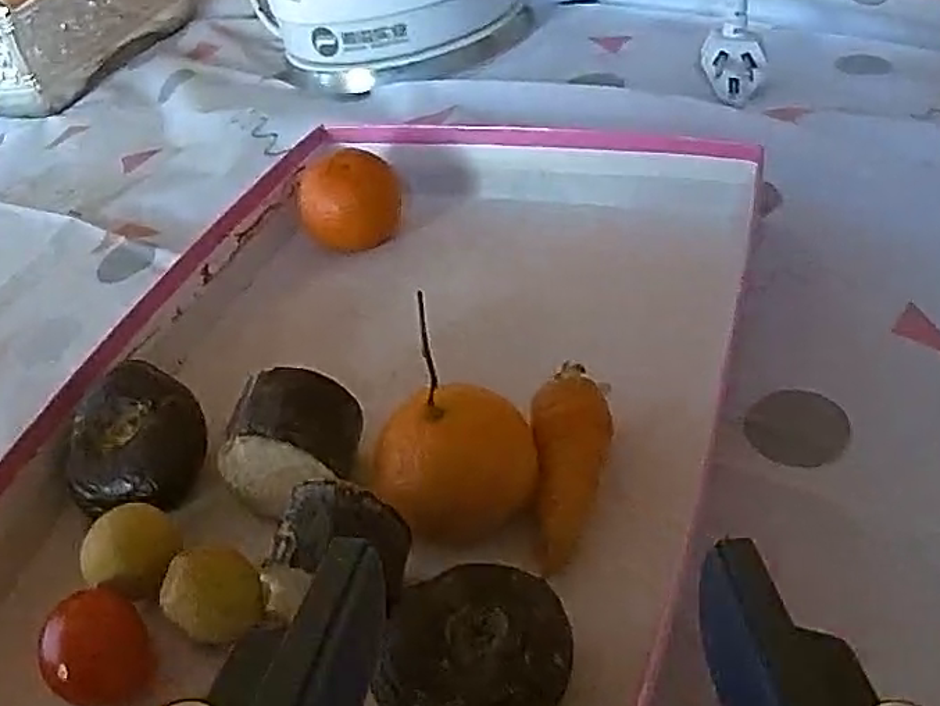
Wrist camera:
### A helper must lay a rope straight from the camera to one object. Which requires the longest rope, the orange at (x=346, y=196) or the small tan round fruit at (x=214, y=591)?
the orange

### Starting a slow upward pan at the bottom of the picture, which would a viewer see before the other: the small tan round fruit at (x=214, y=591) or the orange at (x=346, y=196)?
the small tan round fruit

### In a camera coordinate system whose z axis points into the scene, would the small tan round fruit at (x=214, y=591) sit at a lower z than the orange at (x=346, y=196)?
yes

